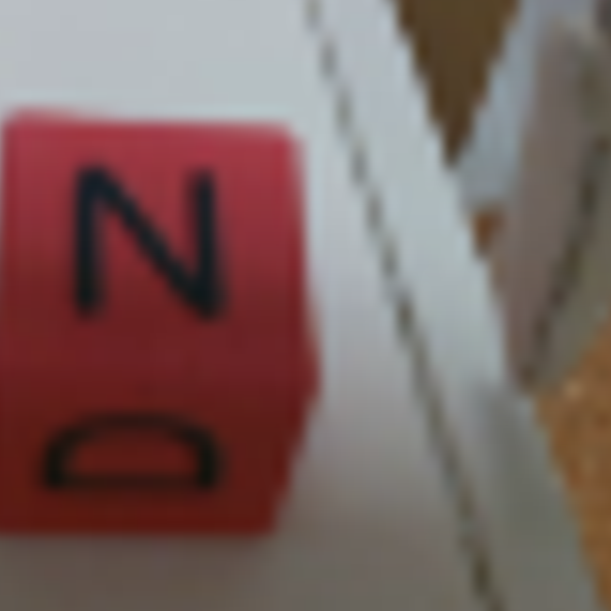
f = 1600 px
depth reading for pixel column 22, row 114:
0.178 metres.
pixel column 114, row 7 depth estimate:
0.238 metres.
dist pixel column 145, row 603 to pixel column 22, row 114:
0.057 metres.
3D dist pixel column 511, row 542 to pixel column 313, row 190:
0.058 metres.
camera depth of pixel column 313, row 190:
0.223 metres.
